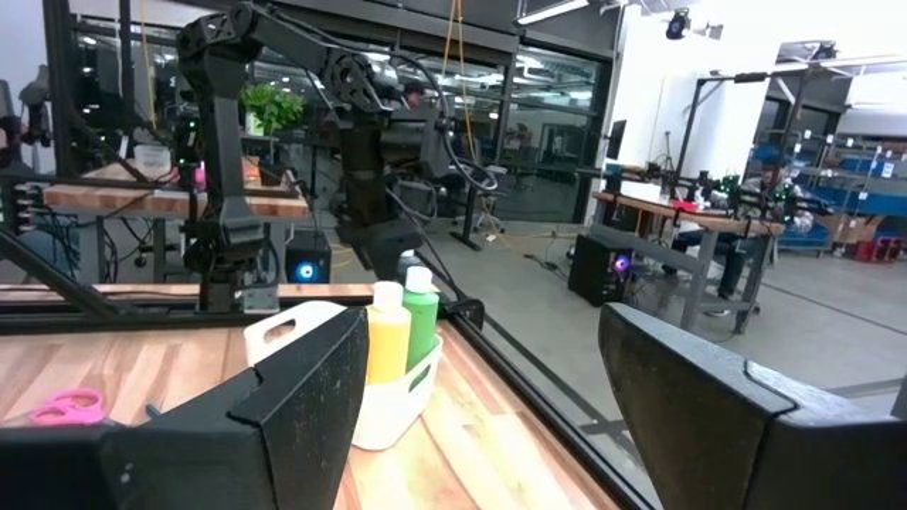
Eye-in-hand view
[request] distance left right from fingers to the yellow-orange bottle near (389, 316)? Roughly is fine.
[reply] 3 inches to the left to line up with the yellow-orange bottle near (389, 316).
[request] how far till the fingertips are even with the yellow-orange bottle near (389, 316)
Roughly is fine.
[reply] Still 11 inches.
